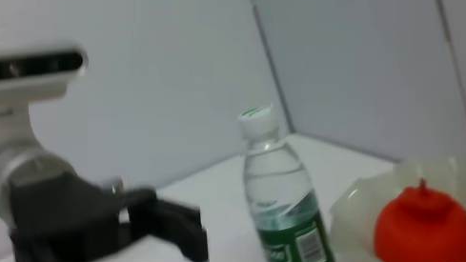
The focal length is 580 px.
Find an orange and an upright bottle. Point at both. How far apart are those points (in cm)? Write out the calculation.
Orange: at (428, 230), depth ~ 46.6 cm
Upright bottle: at (283, 213), depth ~ 47.4 cm
Gap across the image ~ 11.5 cm
Depth gap = 47.4 - 46.6 = 0.8 cm
Straight-line distance = sqrt(gap across the image**2 + depth gap**2) = sqrt(11.5**2 + 0.8**2) = 11.5 cm
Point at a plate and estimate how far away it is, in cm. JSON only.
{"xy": [362, 205], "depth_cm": 55.2}
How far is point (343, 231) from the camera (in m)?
0.51
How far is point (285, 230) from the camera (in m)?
0.47
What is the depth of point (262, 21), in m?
0.91
